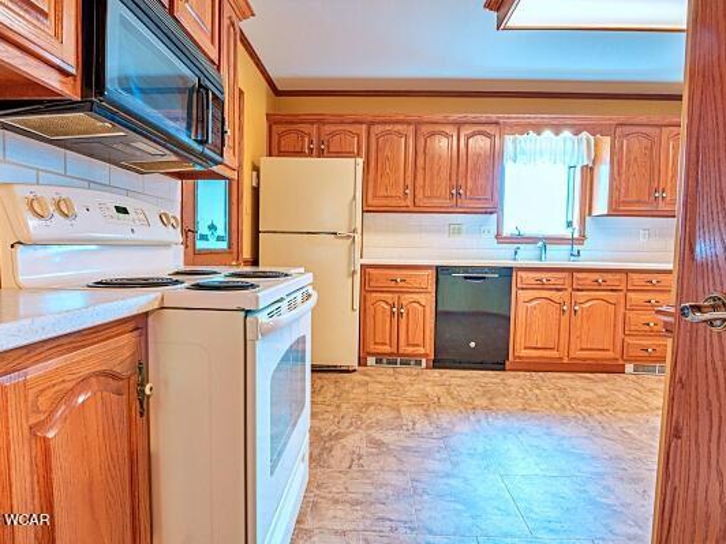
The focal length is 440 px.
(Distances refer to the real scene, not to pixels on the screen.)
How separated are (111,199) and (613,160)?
12.4ft

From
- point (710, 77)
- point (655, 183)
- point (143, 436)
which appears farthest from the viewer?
point (655, 183)

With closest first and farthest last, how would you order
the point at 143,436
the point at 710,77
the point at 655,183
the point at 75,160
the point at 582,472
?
the point at 710,77
the point at 143,436
the point at 75,160
the point at 582,472
the point at 655,183

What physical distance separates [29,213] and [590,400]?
3186 mm

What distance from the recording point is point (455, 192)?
3826mm

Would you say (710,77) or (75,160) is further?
(75,160)

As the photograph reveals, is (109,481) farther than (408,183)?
No

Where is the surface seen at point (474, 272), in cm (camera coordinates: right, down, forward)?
(90, 0, 361)

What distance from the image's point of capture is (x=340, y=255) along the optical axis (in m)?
3.47

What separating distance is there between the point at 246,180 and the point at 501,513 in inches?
106

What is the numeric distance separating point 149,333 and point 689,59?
130cm

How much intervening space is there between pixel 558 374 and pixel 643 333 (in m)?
0.75

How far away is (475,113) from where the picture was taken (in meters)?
3.97

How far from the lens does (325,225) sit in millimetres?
3452

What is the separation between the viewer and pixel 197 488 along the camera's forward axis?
1.03 meters

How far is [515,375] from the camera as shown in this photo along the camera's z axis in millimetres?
3531

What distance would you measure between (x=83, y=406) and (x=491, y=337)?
3.26 m

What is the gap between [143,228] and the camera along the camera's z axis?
1.60 meters

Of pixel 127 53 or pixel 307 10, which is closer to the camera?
pixel 127 53

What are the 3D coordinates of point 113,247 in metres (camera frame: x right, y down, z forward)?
(-0.82, -0.08, 1.46)

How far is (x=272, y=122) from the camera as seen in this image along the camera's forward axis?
3.78 m

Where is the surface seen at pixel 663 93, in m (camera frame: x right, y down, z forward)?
(2.69, -1.60, 4.00)

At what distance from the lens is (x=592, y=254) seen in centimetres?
408
